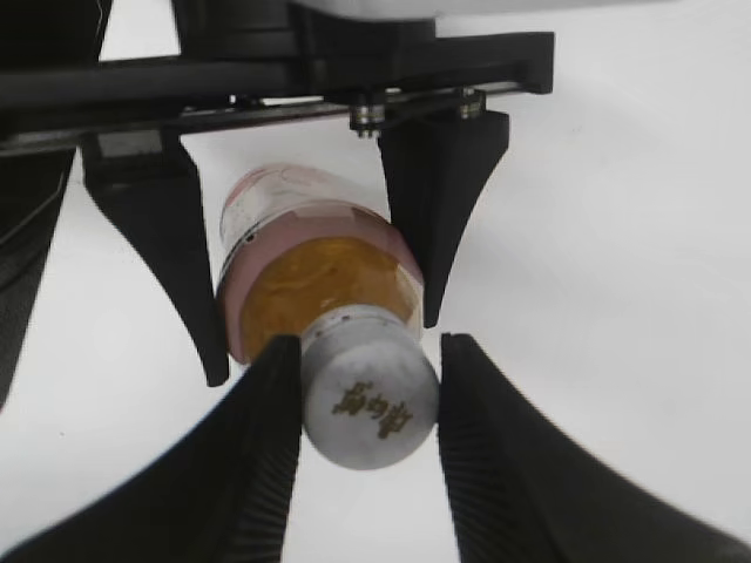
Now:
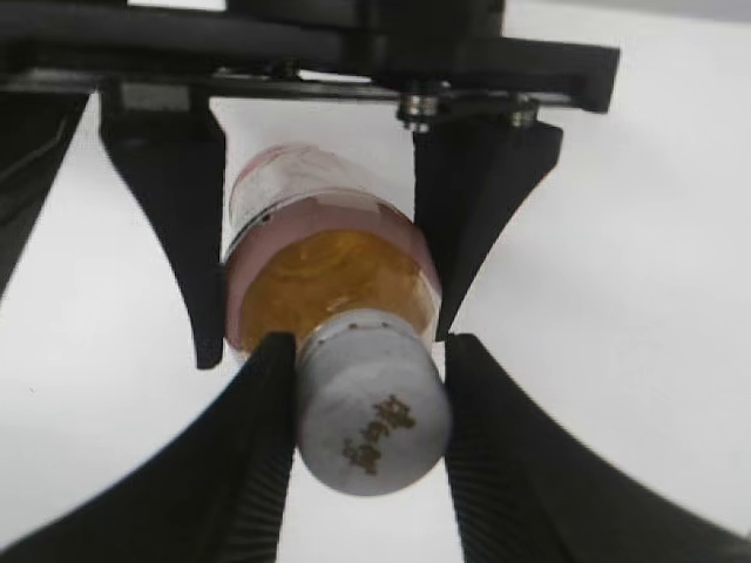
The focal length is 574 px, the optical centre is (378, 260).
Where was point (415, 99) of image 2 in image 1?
[364, 109]
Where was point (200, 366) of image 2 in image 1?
[210, 384]
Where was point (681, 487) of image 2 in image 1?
[705, 441]
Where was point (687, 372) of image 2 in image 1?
[692, 327]
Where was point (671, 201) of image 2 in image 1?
[650, 163]
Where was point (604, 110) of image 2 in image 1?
[549, 90]
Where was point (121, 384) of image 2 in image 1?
[145, 418]
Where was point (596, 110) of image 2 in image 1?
[541, 91]
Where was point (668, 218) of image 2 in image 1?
[649, 181]
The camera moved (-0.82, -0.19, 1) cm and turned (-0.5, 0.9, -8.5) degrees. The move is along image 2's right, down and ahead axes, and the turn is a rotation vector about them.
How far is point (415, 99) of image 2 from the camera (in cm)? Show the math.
In image 1: (364, 109)
Lens distortion: small
With the camera's turn undone = (364, 109) rotated by (0.5, -0.9, 8.5) degrees = (378, 103)
Parallax in x = 378 - 415 = -37 px
Pixels from centre = 378 - 378 = 0 px
Depth = (focal length * move right - pixels from centre * move ahead) / parallax = (574 * (-0.82) - 0 * 1) / (-37) = (-470.68 - 0) / (-37) = -470.68 / (-37) = 12.7 cm
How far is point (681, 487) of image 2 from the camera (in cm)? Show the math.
In image 1: (705, 441)
Lens distortion: small
With the camera's turn undone = (705, 441) rotated by (0.5, -0.9, 8.5) degrees = (663, 479)
Parallax in x = 663 - 681 = -18 px
Pixels from centre = 663 - 378 = 285 px
Depth = (focal length * move right - pixels from centre * move ahead) / parallax = (574 * (-0.82) - 285 * 1) / (-18) = (-470.68 - 285) / (-18) = -755.68 / (-18) = 42.0 cm
